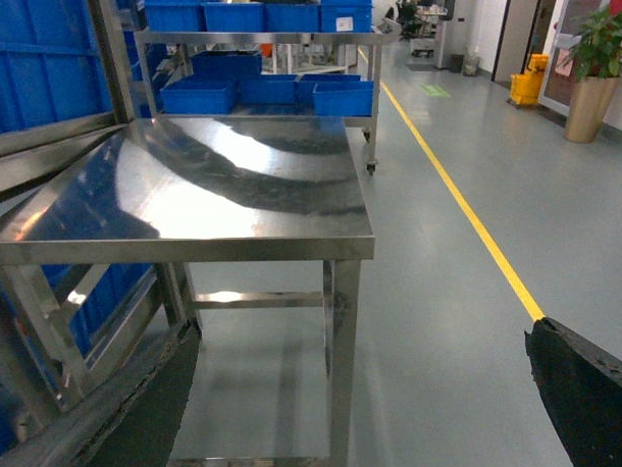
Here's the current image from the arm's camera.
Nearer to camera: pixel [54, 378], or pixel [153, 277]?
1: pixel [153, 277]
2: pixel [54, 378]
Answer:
2
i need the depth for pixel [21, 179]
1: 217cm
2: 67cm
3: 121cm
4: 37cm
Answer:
2
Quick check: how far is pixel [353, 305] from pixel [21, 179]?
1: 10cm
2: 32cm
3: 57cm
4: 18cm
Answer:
3
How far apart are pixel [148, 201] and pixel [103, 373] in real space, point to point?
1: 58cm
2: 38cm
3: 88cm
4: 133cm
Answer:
1
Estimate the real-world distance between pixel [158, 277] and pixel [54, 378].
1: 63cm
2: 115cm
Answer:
1
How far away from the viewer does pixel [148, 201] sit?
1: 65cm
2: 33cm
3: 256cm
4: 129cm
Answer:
1
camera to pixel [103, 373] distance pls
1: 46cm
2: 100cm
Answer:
2
